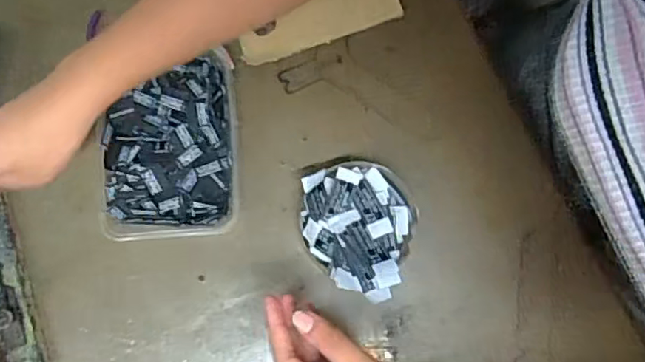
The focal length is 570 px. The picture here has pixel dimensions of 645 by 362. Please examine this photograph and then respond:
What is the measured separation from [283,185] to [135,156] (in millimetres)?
135

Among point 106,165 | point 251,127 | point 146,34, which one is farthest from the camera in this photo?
point 251,127

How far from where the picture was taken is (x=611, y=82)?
0.274 metres

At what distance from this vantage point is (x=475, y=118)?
563 mm

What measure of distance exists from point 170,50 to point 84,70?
6.0cm

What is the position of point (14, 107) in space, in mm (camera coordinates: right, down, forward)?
(-214, -51, 377)

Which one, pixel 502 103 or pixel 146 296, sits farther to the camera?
pixel 502 103

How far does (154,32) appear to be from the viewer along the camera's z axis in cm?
37.0

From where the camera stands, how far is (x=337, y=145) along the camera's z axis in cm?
53.9

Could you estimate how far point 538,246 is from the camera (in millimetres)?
552

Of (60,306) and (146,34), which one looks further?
(60,306)

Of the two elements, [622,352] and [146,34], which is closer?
[146,34]

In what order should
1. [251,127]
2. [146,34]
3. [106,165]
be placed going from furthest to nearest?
[251,127] > [106,165] > [146,34]

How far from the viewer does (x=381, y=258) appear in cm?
47.6

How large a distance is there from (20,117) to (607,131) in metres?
0.354

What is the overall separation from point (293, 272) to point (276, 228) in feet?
0.137

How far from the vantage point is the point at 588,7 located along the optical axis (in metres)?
0.283

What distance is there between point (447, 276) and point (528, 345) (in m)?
0.087

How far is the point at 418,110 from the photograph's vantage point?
556mm

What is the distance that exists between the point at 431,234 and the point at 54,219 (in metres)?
0.337

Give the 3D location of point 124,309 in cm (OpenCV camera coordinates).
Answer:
(-17.2, 11.1, 49.1)

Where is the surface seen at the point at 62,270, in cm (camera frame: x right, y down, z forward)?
(-22.7, 7.8, 48.5)

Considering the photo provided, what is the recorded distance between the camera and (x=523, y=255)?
0.548 meters
